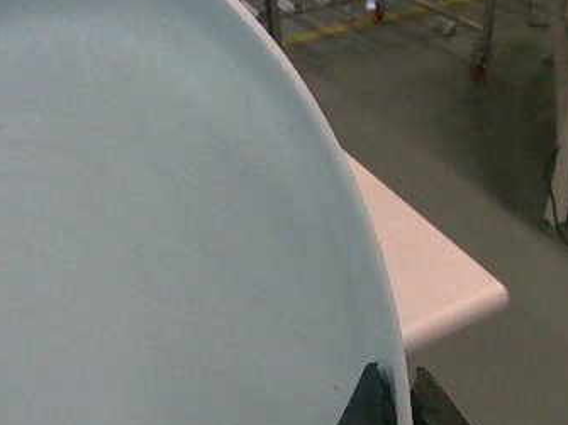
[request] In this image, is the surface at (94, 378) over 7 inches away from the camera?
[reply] Nope
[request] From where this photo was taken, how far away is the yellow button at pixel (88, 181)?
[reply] Yellow button not visible
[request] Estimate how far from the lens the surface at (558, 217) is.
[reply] About 70.2 inches
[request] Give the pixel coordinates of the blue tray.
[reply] (48, 317)
